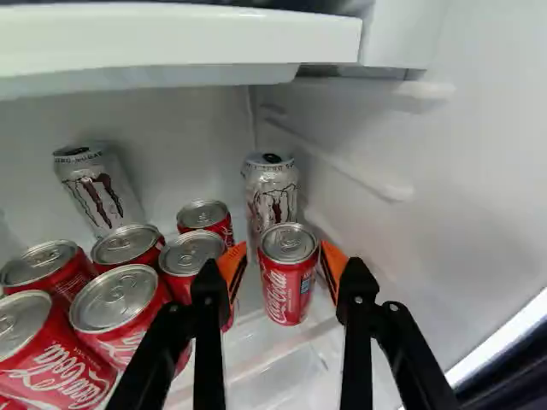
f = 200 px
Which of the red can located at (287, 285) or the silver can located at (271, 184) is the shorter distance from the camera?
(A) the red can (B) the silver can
(A)

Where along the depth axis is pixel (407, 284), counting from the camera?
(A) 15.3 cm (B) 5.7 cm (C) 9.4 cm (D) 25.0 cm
(A)

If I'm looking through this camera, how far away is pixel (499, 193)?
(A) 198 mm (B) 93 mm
(B)

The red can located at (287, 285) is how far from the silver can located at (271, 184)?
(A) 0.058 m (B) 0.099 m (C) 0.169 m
(B)

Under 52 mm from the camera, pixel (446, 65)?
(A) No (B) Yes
(A)

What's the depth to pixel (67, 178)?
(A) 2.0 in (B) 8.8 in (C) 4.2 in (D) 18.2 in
(B)

